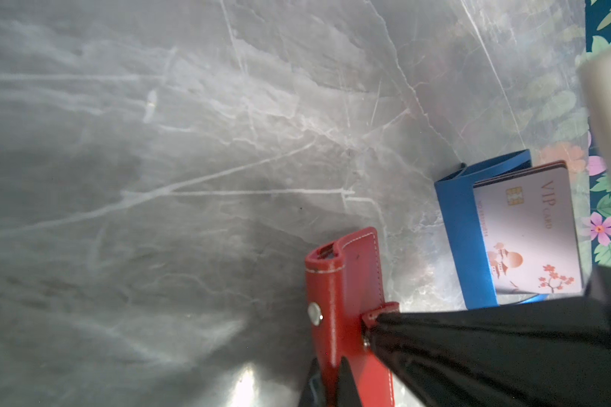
Input: Based on this wrist cam shot, is the small blue tray at column 458, row 235 left of where the TCP is now?
Output: nope
Input: How far back from the lens is the credit cards at column 529, row 235?
Output: roughly 6.8 inches
Input: What's the sideways correction so the jaws line up with the credit cards at column 529, row 235?
Output: 5.2 inches right
Input: What's the approach-axis offset to the small blue tray at column 458, row 235 from the fingertips?
Output: roughly 4.0 inches
